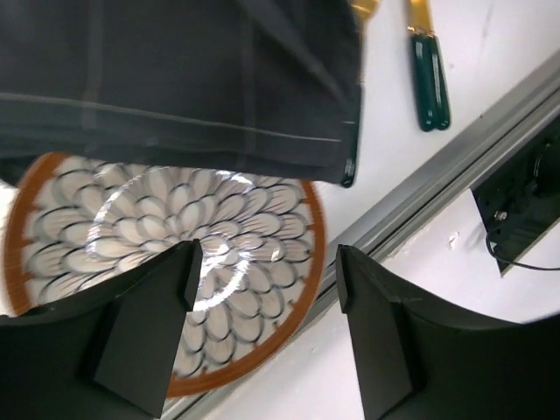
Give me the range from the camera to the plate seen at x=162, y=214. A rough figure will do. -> Roughly 248 mm
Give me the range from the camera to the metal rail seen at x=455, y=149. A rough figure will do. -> Roughly 337 mm
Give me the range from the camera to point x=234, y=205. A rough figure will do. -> Roughly 261 mm
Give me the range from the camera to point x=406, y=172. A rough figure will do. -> Roughly 321 mm
